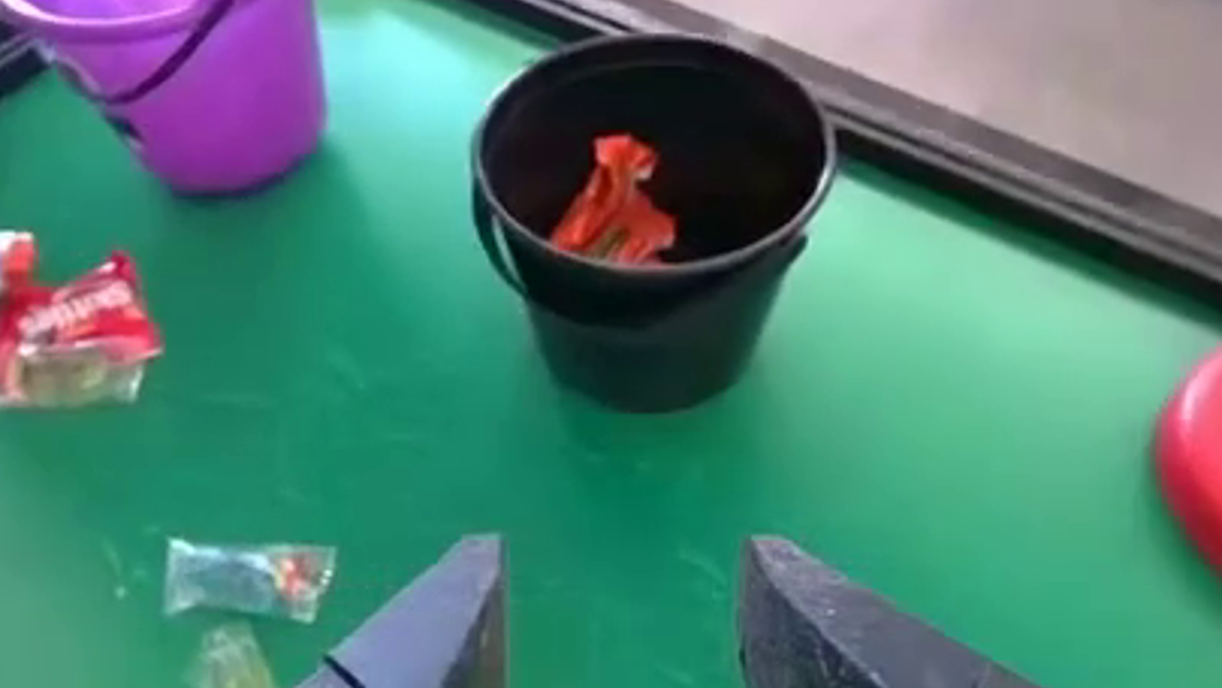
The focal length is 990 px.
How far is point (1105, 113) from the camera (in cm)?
177.8
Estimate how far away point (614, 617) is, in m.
0.408
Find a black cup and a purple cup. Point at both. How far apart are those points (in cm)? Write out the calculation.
Black cup: pixel (656, 206), depth: about 49.3 cm
Purple cup: pixel (167, 25), depth: about 43.8 cm
Gap across the image: about 23.5 cm
Depth gap = 49.3 - 43.8 = 5.5 cm
Distance = sqrt(gap across the image^2 + depth gap^2) = sqrt(23.5^2 + 5.5^2) = 24.1 cm
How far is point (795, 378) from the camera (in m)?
0.470
